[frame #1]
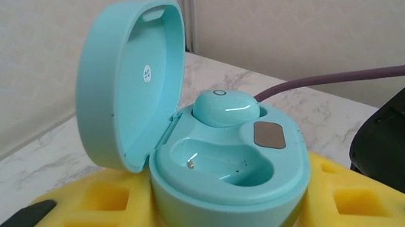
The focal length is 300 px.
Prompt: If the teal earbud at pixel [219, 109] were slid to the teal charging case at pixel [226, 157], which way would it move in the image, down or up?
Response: down

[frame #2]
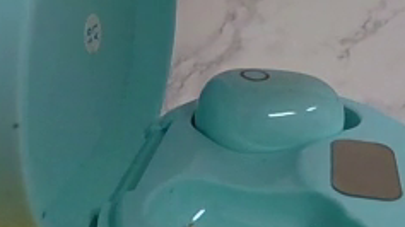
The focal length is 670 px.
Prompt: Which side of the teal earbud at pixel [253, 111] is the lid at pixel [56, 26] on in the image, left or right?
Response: left

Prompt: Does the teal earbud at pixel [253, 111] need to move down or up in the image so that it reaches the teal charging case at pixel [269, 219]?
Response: down

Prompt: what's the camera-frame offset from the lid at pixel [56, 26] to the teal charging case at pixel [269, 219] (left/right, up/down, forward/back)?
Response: right 2 cm, then down 2 cm, then forward 0 cm

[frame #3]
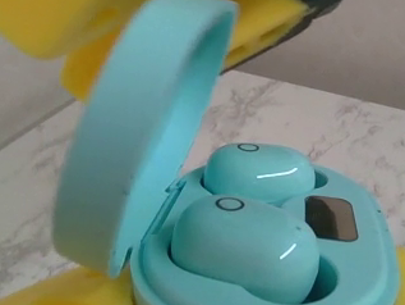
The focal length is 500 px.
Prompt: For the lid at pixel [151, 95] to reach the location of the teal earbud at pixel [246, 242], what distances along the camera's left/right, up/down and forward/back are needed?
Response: right 1 cm, then down 2 cm, then forward 1 cm

